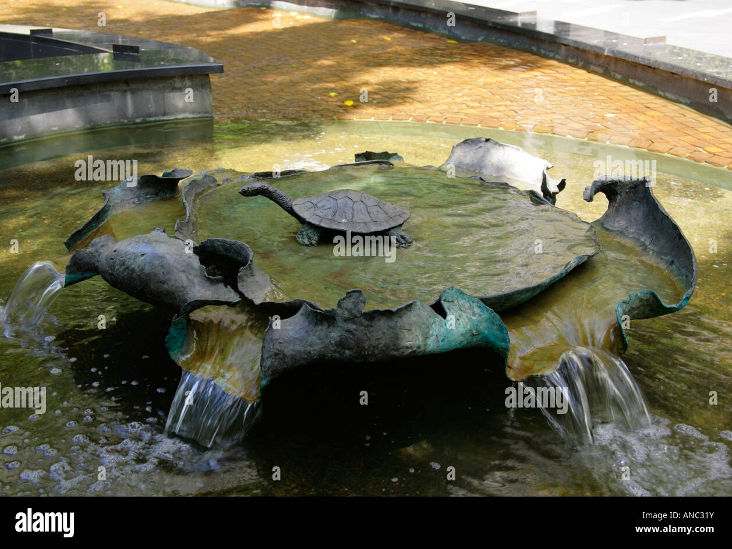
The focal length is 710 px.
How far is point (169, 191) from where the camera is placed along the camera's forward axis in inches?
200

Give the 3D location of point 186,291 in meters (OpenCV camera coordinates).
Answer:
(-0.88, 0.08, 3.50)

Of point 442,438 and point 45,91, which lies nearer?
point 442,438

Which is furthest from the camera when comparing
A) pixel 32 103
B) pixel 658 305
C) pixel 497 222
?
pixel 32 103

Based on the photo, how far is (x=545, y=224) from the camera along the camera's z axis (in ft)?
15.0

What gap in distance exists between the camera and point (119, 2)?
15489 millimetres

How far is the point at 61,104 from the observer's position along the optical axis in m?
7.53

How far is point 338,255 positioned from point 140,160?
3901 millimetres

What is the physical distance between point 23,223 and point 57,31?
17.2 feet

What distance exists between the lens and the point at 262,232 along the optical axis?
4.42m

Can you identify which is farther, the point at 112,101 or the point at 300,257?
the point at 112,101

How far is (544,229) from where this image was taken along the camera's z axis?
4491 mm

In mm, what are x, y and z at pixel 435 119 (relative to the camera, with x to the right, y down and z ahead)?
(851, -1903, 8775)

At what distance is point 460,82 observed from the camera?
33.8ft

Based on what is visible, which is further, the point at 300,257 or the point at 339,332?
the point at 300,257

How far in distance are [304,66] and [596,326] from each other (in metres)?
8.26

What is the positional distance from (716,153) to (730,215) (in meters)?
1.72

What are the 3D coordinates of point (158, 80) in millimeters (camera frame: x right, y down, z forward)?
(-2354, -2202, 8105)

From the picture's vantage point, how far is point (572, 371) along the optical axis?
11.4ft

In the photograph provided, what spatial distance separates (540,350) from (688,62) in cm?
745

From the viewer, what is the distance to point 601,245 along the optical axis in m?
4.35

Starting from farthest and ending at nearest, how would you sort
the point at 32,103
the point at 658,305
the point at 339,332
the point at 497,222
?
1. the point at 32,103
2. the point at 497,222
3. the point at 658,305
4. the point at 339,332

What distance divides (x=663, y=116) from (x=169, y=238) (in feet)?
23.6
